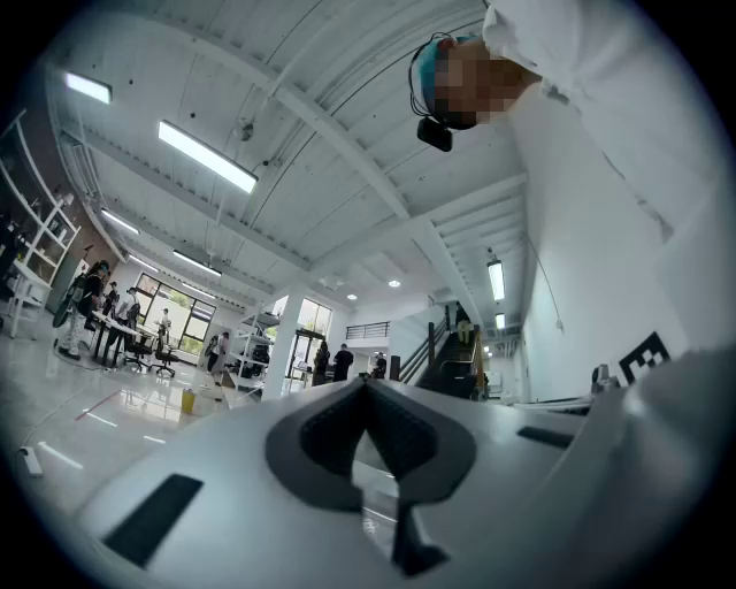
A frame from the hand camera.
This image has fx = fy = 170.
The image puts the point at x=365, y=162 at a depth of 1.21 meters.
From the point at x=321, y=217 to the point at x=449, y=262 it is 1.79 meters.
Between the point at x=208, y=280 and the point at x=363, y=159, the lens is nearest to the point at x=363, y=159.
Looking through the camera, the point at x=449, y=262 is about 2.24 meters away.
